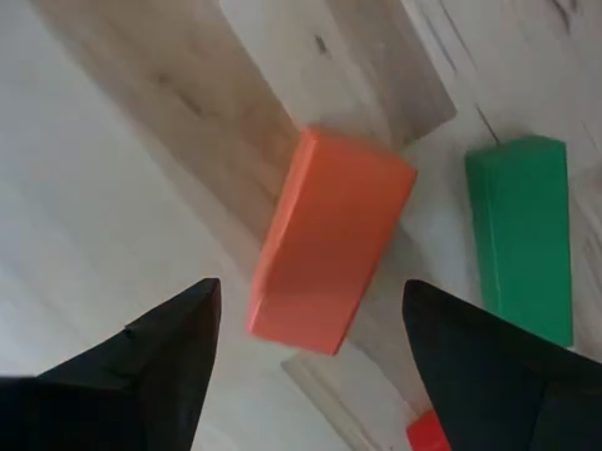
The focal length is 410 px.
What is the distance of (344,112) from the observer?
130mm

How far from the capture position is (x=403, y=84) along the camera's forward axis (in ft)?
0.420

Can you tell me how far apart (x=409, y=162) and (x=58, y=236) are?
12.4cm

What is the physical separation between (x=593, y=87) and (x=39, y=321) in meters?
0.209

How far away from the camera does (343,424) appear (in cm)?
17.4

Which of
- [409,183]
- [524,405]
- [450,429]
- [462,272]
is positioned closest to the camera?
[524,405]

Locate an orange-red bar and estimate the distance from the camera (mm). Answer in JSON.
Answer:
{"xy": [331, 238], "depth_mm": 113}

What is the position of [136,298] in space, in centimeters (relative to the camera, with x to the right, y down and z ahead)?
(-6.2, 2.7, 14.8)

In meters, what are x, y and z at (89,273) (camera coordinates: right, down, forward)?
(-0.077, 0.018, 0.144)

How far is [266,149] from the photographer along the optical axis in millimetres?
132

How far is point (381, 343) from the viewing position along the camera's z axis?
161 millimetres

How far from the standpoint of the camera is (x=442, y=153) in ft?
0.447

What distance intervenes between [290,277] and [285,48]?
69 millimetres

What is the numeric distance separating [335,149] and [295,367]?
9.6cm

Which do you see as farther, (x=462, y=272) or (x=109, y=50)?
(x=462, y=272)

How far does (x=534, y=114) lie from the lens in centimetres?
13.4

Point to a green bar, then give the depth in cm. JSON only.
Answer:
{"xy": [524, 238], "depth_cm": 13.2}

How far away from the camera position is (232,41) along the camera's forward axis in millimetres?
120

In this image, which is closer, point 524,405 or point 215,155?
point 524,405
